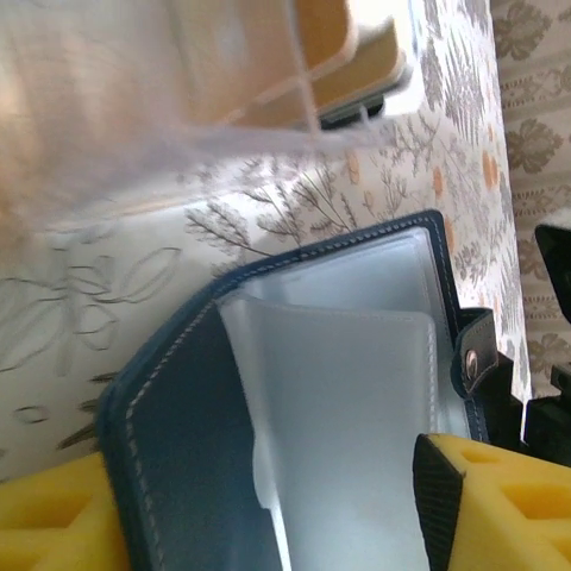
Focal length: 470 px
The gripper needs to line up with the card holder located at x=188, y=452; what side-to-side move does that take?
I'd say 2.0 centimetres to the left.
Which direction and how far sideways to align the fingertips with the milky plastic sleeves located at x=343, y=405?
It comes to 1.1 centimetres to the right.
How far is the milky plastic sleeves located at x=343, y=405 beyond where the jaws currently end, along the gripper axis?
I'd say 1.7 centimetres.
